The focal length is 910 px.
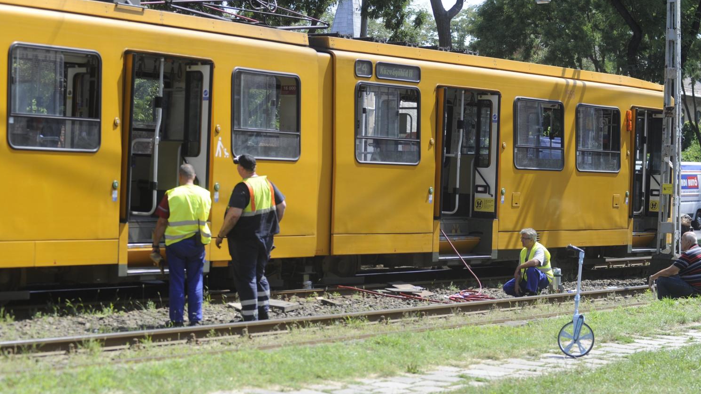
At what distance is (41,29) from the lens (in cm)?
918

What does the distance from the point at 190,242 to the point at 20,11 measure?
286 cm

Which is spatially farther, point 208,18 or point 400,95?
point 400,95

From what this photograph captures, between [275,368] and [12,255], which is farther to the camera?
[12,255]

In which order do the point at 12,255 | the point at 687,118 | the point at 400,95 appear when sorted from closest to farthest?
1. the point at 12,255
2. the point at 400,95
3. the point at 687,118

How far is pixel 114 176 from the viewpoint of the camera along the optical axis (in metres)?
9.76

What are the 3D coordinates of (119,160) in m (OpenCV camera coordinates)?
(-2.49, -0.40, 9.78)

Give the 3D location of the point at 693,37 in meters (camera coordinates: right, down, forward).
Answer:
(9.85, -4.60, 26.06)

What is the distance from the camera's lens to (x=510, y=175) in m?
14.2

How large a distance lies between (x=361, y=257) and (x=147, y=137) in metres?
3.54

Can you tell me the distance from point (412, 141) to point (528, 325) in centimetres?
371

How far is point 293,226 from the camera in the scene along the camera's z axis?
455 inches

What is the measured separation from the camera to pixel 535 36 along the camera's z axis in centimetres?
3464

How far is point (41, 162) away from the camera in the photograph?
915 cm

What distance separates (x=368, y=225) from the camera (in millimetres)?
12431

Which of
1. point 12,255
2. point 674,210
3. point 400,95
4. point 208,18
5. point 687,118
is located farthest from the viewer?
point 687,118

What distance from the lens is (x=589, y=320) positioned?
10.7 meters

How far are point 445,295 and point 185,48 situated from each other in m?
5.06

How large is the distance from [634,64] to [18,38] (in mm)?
20588

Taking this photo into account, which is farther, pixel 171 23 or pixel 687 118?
pixel 687 118

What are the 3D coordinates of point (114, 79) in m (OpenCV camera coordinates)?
(-2.55, -1.27, 9.80)

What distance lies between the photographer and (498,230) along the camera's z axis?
554 inches

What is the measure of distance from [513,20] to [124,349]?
28015 millimetres
